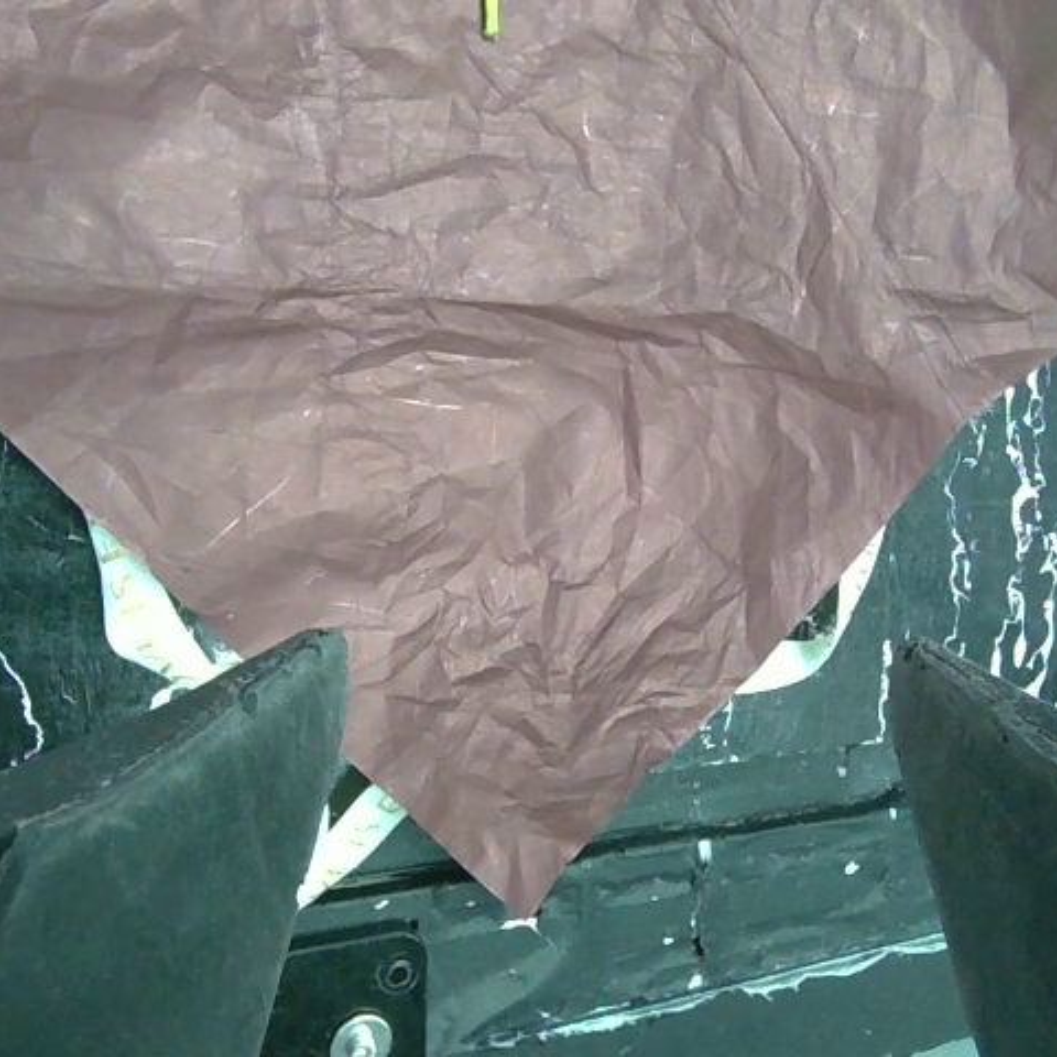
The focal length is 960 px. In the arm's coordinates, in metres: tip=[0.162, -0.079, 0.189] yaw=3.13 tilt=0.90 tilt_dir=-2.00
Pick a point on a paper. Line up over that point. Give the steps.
Paper: at (492, 340)
Where the gripper would land: (371, 552)
Offset right in the picture ≈ 0.041 m
Offset up in the picture ≈ 0.068 m
Picture right, in the arm's axes = (cos(yaw), sin(yaw)) = (cos(3.13), sin(3.13)) = (-1.000, 0.012)
Picture up, in the arm's axes = (-sin(yaw), cos(yaw)) = (-0.012, -1.000)
Move = offset right × picture right + offset up × picture up = 0.041 × (-1.000, 0.012) + 0.068 × (-0.012, -1.000) = (-0.042, -0.068) m
New position = tip + move = (0.162, -0.079) + (-0.042, -0.068) = (0.120, -0.147) m
Distance to move = √((-0.042)² + (-0.068)²) = 0.080 m
Lined up to begin with (within 0.02 m)? 0.080 ≥ 0.02, so no
